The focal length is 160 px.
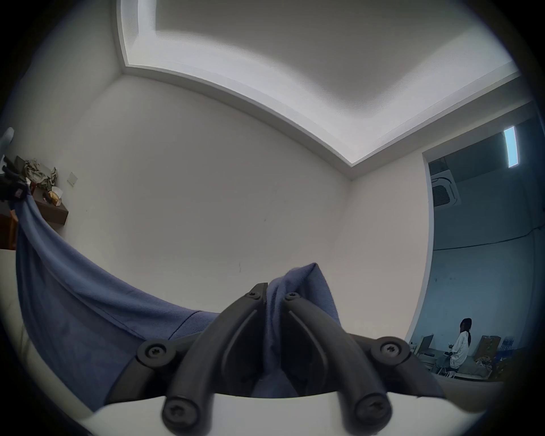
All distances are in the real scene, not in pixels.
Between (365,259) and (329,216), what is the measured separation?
0.531 metres

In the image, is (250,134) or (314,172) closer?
(250,134)

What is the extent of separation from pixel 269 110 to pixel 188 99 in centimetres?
80.7

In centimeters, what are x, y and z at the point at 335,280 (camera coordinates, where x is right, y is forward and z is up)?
(49.3, 115.0, -48.7)

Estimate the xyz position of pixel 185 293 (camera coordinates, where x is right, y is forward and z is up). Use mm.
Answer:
(-594, 928, -516)

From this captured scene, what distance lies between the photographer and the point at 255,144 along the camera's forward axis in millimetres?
1283

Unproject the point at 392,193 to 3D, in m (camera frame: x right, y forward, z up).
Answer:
(0.906, 0.991, 0.186)

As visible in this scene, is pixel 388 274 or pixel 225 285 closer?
pixel 388 274

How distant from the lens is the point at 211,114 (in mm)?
1196

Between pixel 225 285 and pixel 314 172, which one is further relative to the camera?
pixel 314 172

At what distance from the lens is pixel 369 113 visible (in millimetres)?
1108

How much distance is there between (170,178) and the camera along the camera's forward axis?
101.3cm

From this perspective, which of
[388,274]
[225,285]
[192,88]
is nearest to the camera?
[388,274]

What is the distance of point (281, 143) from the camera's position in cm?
137.1

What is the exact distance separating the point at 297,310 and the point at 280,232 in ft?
3.786

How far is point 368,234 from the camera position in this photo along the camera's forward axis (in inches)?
42.33

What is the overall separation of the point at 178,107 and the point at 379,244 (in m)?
2.001

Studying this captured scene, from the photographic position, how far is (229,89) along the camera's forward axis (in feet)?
3.707

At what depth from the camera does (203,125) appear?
1156mm

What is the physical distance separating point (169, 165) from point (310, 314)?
131.8cm

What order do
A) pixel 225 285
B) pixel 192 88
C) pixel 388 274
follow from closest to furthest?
1. pixel 388 274
2. pixel 225 285
3. pixel 192 88

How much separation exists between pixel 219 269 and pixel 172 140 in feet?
3.528

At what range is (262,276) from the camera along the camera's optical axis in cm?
112.6
